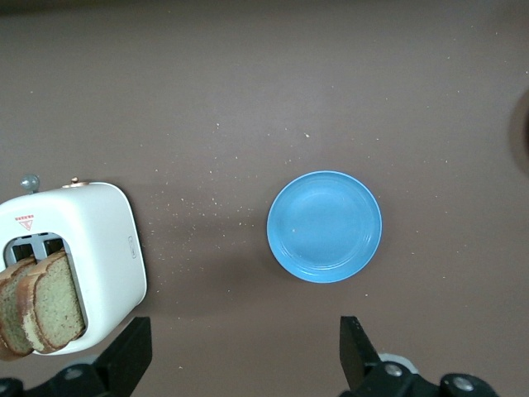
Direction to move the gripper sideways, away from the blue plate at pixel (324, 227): left.
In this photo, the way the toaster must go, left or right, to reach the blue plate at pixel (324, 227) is right.
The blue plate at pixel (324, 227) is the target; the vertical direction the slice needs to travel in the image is up.
